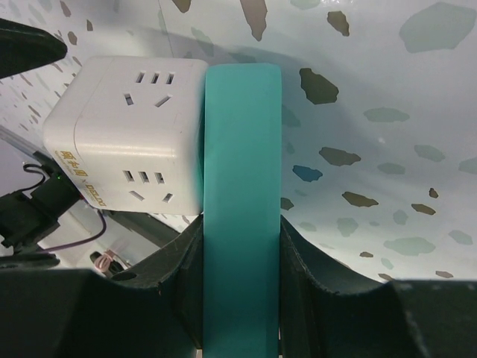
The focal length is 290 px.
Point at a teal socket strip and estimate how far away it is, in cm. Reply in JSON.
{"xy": [242, 186], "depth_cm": 11.2}
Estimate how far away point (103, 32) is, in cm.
18.3
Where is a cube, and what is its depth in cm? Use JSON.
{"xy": [127, 134], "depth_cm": 10.3}
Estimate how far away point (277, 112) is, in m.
0.112
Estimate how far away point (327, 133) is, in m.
0.141
